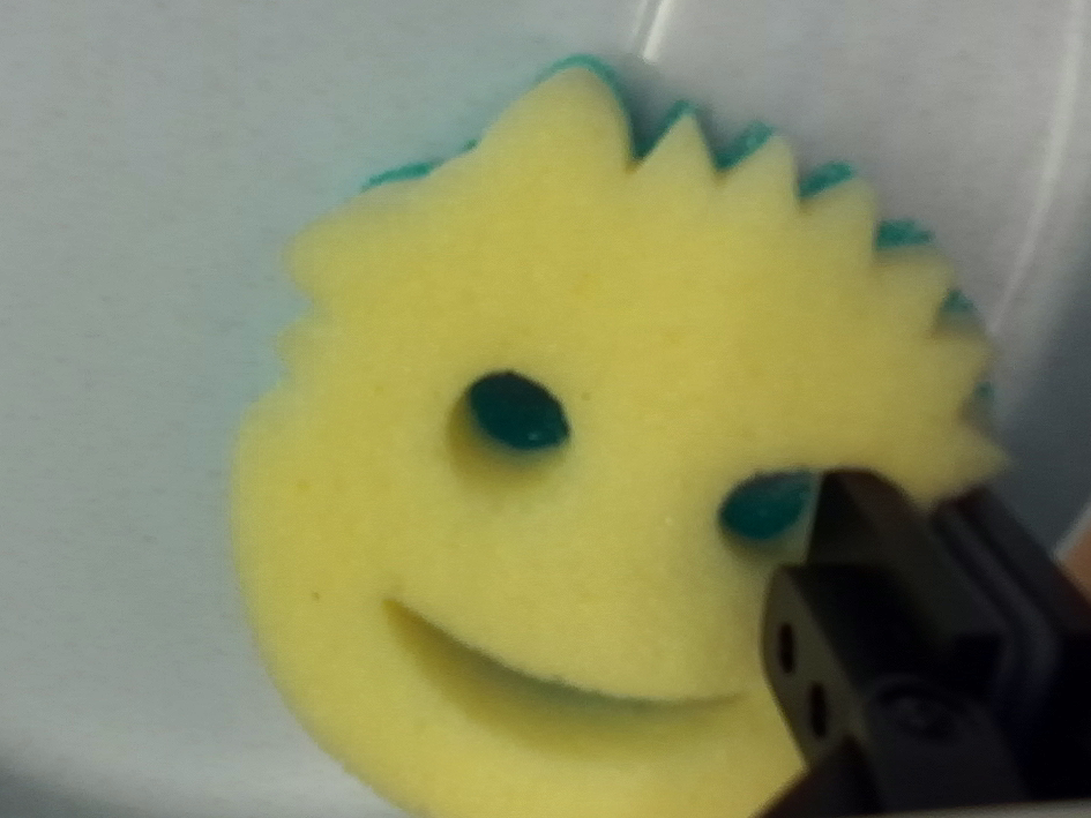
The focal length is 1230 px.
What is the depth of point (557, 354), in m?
0.150
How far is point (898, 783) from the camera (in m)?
0.103
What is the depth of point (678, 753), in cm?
16.6
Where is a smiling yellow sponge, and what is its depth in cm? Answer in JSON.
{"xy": [630, 331], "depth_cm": 14.8}
